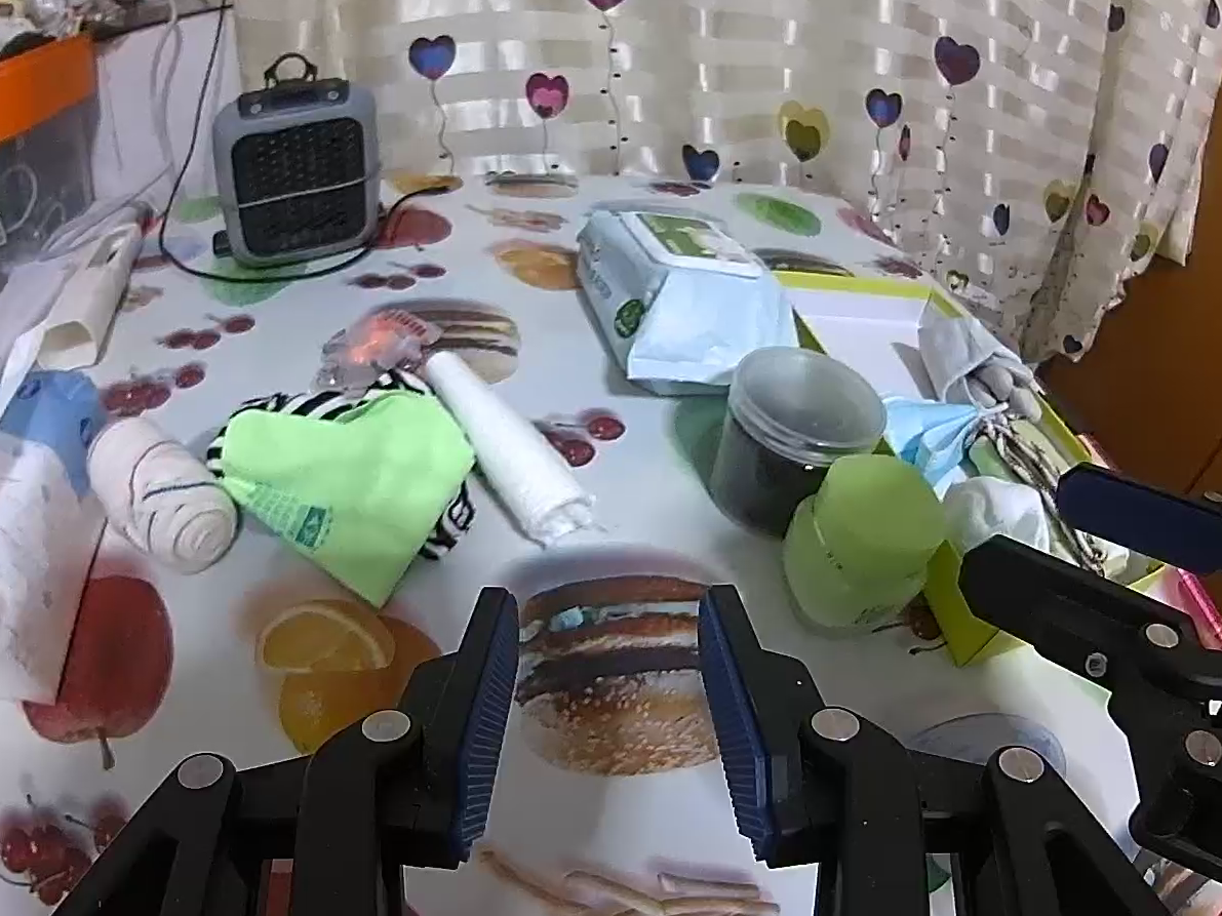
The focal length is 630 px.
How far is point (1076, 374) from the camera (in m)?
0.905
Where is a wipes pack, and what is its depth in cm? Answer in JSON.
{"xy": [677, 288], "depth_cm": 31.1}
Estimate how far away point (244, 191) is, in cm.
35.6
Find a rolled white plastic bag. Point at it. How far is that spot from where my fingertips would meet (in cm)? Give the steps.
Where the fingertips would meet: at (603, 606), depth ≈ 13.1 cm
Rolled white plastic bag: at (508, 447), depth ≈ 25.5 cm
Ahead = object depth − fingertip depth = 25.5 − 13.1 = 12.4 cm
Right of the fingertips ≈ -3.9 cm
Down from the fingertips ≈ -3.2 cm
Straight-line distance = √(ahead² + right² + down²) = √(12.4² + (-3.9)² + (-3.2)²) = 13.4 cm
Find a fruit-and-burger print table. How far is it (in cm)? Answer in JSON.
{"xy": [359, 668], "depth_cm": 20.6}
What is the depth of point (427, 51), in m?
0.505
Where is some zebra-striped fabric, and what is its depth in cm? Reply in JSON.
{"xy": [457, 509], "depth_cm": 25.5}
